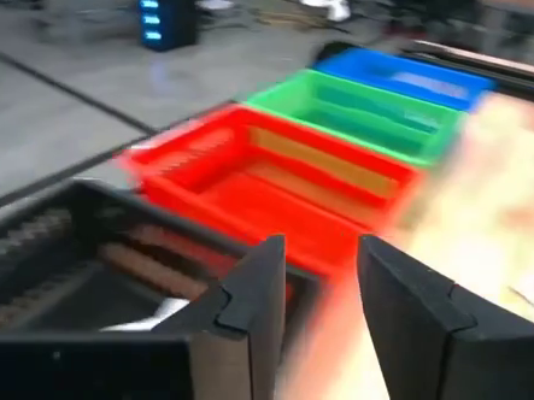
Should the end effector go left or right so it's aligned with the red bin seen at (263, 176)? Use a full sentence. To reach the red bin seen at (263, 176), the hand has to go left.
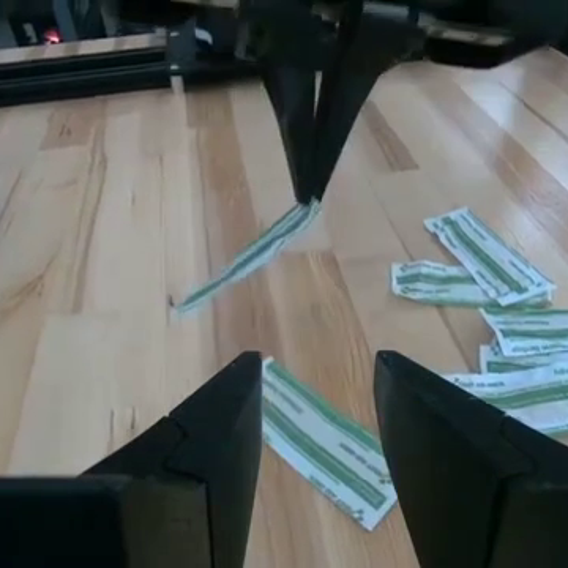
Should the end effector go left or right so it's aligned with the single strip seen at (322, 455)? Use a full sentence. To reach the single strip seen at (322, 455), the hand has to go right.
